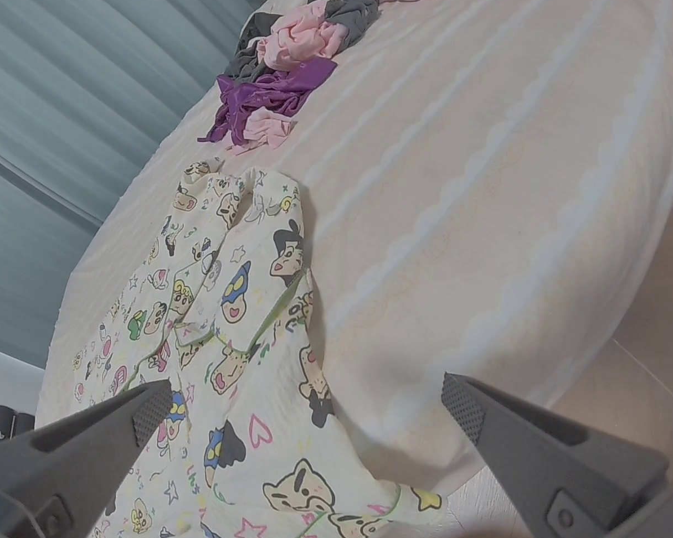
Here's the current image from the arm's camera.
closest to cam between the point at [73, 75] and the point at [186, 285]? the point at [186, 285]
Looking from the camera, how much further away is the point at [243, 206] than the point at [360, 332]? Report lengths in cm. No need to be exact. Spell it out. fourteen centimetres
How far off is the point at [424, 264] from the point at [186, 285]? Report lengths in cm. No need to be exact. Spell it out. twenty-nine centimetres
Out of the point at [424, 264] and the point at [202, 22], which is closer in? the point at [424, 264]
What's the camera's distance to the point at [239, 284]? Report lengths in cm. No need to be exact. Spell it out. twenty-four centimetres
